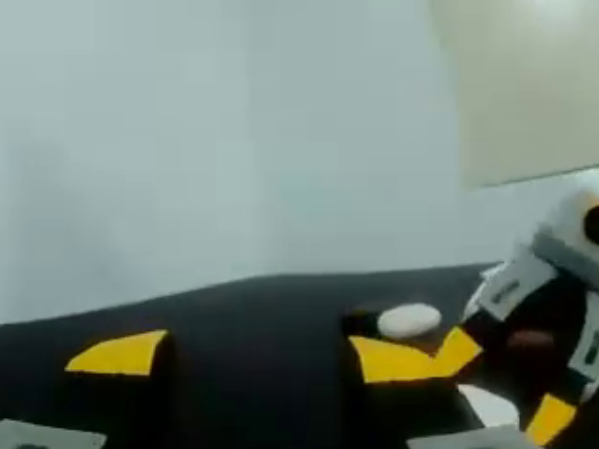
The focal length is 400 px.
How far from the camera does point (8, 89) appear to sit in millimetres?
480

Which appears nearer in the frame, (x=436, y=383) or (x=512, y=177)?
(x=436, y=383)

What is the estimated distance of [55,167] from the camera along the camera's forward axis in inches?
22.18

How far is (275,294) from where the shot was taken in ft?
2.300

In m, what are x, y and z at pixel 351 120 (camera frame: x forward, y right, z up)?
(0.871, 0.119, 0.230)

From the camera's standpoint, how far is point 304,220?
0.956 metres

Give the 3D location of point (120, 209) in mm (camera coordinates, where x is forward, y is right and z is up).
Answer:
(676, -322, 20)

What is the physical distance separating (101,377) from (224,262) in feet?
2.750

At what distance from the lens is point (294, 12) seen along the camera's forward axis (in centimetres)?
91.6

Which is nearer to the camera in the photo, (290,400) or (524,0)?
(290,400)

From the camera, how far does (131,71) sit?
2.275ft

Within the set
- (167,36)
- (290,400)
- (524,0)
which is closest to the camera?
(290,400)

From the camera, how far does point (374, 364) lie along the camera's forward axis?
0.317 ft

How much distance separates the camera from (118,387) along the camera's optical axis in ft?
0.263

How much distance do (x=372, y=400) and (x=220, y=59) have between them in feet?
3.184

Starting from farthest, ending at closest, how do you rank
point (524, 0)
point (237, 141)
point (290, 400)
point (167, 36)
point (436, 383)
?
point (237, 141) → point (167, 36) → point (524, 0) → point (290, 400) → point (436, 383)

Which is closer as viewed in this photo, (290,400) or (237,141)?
(290,400)

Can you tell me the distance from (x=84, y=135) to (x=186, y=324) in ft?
1.225

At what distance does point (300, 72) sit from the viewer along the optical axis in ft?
3.035

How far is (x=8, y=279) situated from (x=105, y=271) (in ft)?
0.601

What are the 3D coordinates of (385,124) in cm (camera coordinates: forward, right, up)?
(83.2, 18.8, 21.1)

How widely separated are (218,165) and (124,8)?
414 mm

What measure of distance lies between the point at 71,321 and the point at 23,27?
0.485 meters
